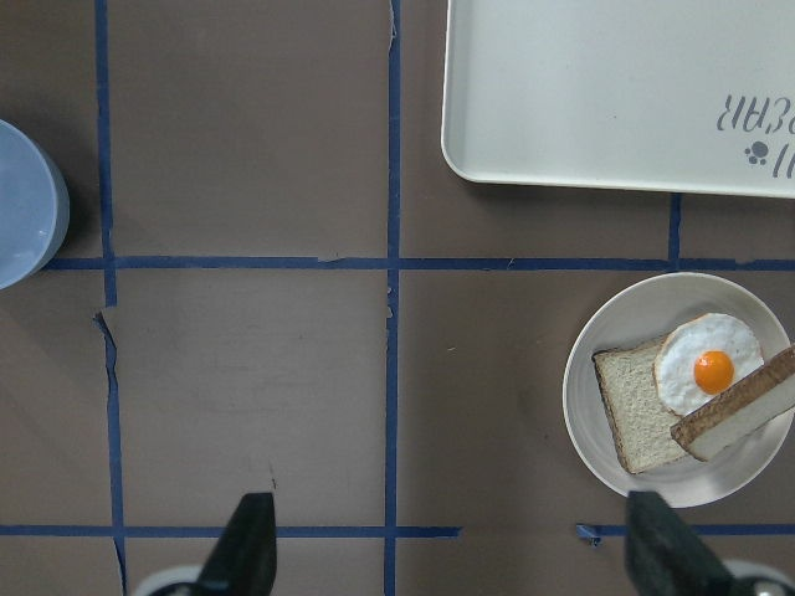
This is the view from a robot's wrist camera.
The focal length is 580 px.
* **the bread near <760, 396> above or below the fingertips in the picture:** Above.
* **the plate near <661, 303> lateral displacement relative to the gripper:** 20.5 centimetres to the right.
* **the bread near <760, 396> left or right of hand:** Right.
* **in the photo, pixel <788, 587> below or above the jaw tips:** Below.
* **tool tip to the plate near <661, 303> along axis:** 33.2 centimetres.
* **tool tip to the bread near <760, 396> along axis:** 28.3 centimetres.
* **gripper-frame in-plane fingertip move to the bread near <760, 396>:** 26.4 centimetres to the right; 4.9 centimetres down.
